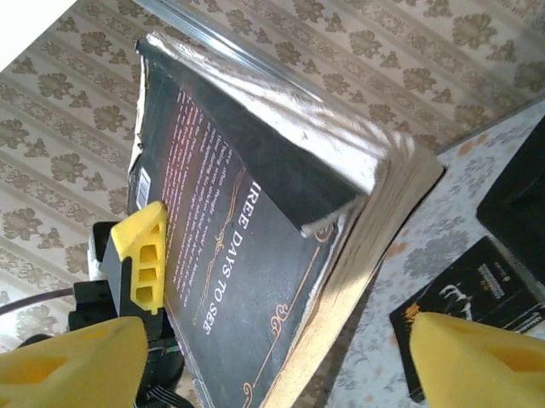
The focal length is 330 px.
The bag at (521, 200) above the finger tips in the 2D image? Yes.
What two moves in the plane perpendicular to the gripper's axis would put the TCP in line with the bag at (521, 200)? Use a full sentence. To center the bag at (521, 200) on the tool axis, the gripper moves 25.5 centimeters right and 6.8 centimeters down.
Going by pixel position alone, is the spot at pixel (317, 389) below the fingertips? Yes.
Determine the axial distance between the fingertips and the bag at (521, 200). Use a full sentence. The bag at (521, 200) lies ahead of the gripper tips, along the gripper axis, by 23.7 centimeters.
